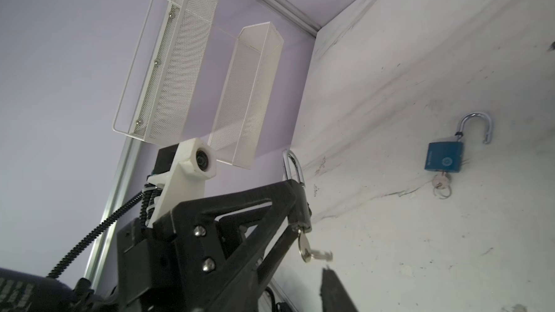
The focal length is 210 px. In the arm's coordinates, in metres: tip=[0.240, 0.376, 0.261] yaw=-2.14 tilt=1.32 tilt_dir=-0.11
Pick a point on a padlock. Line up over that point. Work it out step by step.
Padlock: at (445, 152)
Spot straight below the gripper: (509, 295)
Error right in the image ≈ 0.012 m (measured parallel to the ground, though from here the point appears left of the landing spot)
Error up in the image ≈ 0.142 m
Image right, in the arm's axes = (cos(yaw), sin(yaw)) = (cos(-2.14), sin(-2.14)) = (-0.539, -0.842)
Image up, in the arm's axes = (-sin(yaw), cos(yaw)) = (0.842, -0.539)
Move = error right × image right + error up × image up = 0.012 × (-0.539, -0.842) + 0.142 × (0.842, -0.539) = (0.113, -0.087) m
New position = tip + move = (0.240, 0.376) + (0.113, -0.087) = (0.353, 0.289) m
Length of the move = √(0.113² + (-0.087)²) = 0.143 m
Already lined up (within 0.02 m)? 0.143 ≥ 0.02, so no
